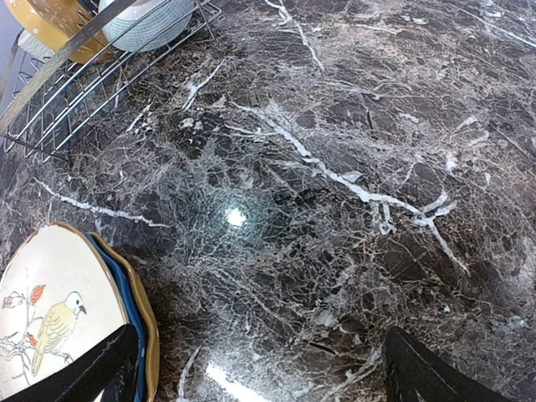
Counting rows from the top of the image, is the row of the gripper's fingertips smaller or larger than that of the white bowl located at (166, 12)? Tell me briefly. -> The row number is larger for the gripper's fingertips.
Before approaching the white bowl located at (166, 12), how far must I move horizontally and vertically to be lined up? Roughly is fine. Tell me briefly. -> Translate 10 cm to the left and 16 cm up.
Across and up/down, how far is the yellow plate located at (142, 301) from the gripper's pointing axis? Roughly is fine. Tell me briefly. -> Go 8 cm to the left and 5 cm down.
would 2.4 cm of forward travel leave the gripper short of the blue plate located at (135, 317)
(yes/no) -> Yes
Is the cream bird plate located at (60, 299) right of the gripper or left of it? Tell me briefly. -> Left, judging by the image.
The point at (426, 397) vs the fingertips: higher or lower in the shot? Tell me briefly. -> The point at (426, 397) is lower in the shot.
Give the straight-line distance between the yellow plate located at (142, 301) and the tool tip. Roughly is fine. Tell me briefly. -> Something like 12 cm.
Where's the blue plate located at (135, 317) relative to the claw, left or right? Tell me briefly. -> Going by the photo, left.
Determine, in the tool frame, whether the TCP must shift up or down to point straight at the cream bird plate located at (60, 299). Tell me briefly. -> It's down in the gripper's frame.
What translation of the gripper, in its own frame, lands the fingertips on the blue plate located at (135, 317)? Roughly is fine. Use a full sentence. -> Go 8 cm to the left, 5 cm down and 6 cm forward.
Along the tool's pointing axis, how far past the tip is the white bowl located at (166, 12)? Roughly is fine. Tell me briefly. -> Approx. 23 cm.
